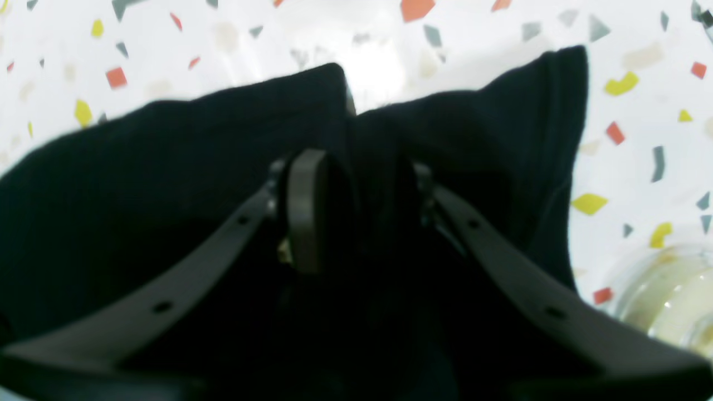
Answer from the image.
**what is distance of point (x=195, y=218) to the camera
No need to be exact. Tell me briefly.**
Estimated at 13 cm.

**What's the camera depth reading for point (x=657, y=76)? No need to be exact. Tell me briefly.**
12 cm.

**Let me know the depth of point (x=568, y=57). No need to be exact. Answer in a sentence.**
Its depth is about 12 cm.

**Point (x=582, y=147) is how far from the camera? No need to be exact. Answer in a sentence.**
I'd estimate 13 cm.

**Point (x=652, y=16) — depth? No need to be exact. Answer in a sentence.**
It's 12 cm away.

**If you measured straight from point (x=568, y=57) to point (x=657, y=76) with a ruler, what would you get? No need to be exact. Tell me briefly.**
About 4 cm.

**How far is point (x=626, y=150) from point (x=582, y=147)? No need to be exact. Answer in a sentence.**
They're about 2 cm apart.

**Looking at this photo, what's the depth of point (x=596, y=188)? No need to be exact. Answer in a sentence.**
The depth is 13 cm.

